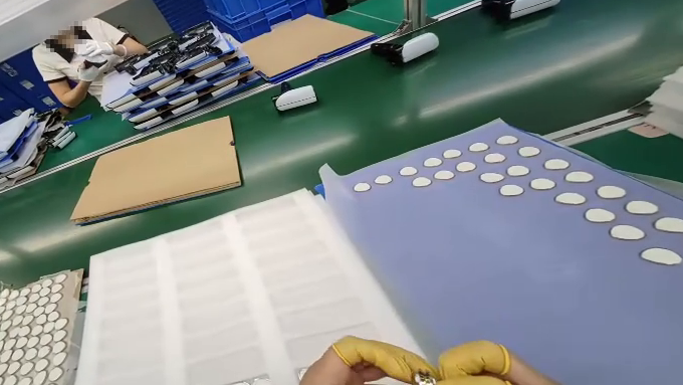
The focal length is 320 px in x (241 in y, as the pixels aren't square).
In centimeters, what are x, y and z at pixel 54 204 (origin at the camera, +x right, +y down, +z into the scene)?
(-135.1, 10.8, 117.8)

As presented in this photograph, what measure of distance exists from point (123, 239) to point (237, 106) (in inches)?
38.70

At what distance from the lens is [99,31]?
0.96 m

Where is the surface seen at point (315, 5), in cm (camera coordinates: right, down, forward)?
(-9.4, -107.7, 135.4)

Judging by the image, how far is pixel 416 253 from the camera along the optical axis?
0.54 metres

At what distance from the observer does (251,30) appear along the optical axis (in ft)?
4.13

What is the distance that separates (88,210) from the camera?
68.6 cm

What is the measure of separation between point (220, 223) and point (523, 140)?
570mm

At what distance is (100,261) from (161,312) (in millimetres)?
221

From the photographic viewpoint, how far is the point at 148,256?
54.2cm

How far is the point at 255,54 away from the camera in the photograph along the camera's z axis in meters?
1.89

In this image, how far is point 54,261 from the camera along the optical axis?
1.22 m

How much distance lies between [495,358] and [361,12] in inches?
56.21

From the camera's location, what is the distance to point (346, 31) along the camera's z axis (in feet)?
5.96

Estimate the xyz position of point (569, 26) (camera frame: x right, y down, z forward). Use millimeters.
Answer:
(574, -602, 1106)

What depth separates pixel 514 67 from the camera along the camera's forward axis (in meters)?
1.09
